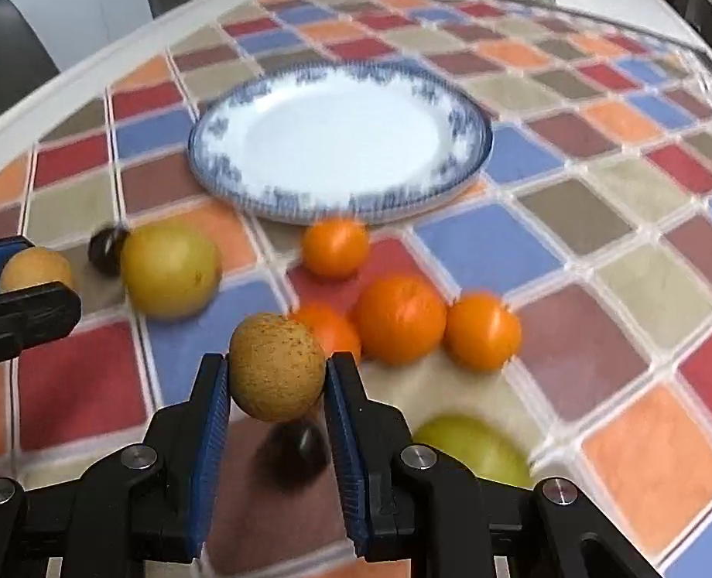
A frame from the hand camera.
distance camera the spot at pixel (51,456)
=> Along the camera's viewing axis, the spot at pixel (51,456) is 17.1 cm out.
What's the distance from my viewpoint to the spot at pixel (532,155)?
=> From where the picture was taken, the spot at pixel (532,155) is about 32.2 cm away.
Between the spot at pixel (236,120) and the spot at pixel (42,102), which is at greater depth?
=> Of the spot at pixel (236,120) and the spot at pixel (42,102), the one sitting further away is the spot at pixel (42,102).
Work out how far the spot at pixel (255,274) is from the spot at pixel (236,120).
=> From the spot at pixel (255,274) to the spot at pixel (236,120) it is 15.7 cm.
